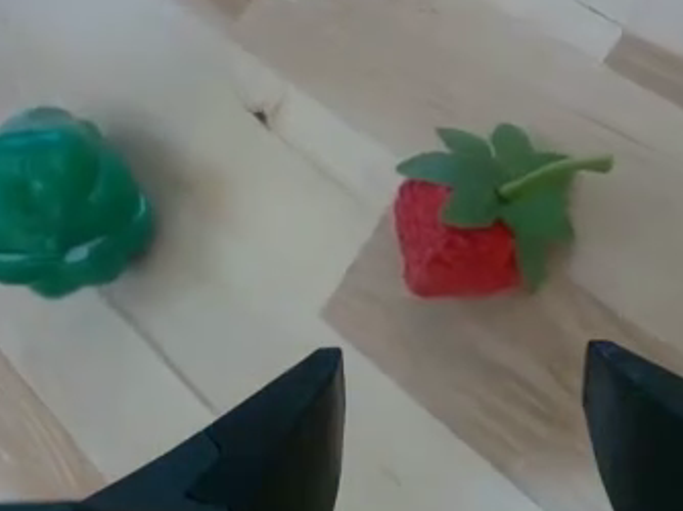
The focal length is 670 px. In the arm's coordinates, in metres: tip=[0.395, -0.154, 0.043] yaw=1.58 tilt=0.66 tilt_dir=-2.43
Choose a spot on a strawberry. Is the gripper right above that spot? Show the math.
Strawberry: at (457, 236)
Going straight down, the gripper lands at: (539, 367)
Offset right in the image ≈ -0.008 m
Offset up in the image ≈ 0.026 m
Image right, in the arm's axes = (cos(yaw), sin(yaw)) = (cos(1.58), sin(1.58)) = (-0.009, 1.000)
Image up, in the arm's axes = (-sin(yaw), cos(yaw)) = (-1.000, -0.009)
Move = offset right · image right + offset up · image up = -0.008 · (-0.009, 1.000) + 0.026 · (-1.000, -0.009) = (-0.026, -0.008) m
New position = tip + move = (0.395, -0.154) + (-0.026, -0.008) = (0.369, -0.162) m
Distance to move = √((-0.026)² + (-0.008)²) = 0.027 m
Lined up (within 0.02 m)? 0.027 ≥ 0.02, so no
